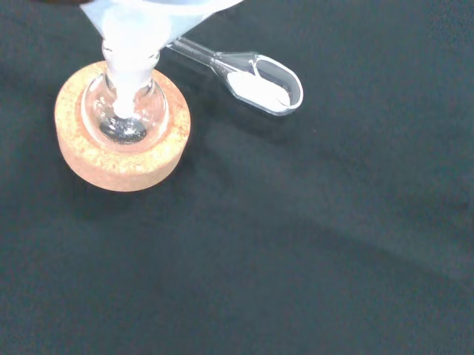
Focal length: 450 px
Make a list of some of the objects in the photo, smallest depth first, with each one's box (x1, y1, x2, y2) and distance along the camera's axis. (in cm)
- round-bottom glass flask: [81, 41, 169, 152]; 25.0 cm
- cork ring stand: [55, 61, 190, 192]; 25.8 cm
- clear plastic scoop: [167, 37, 304, 116]; 33.5 cm

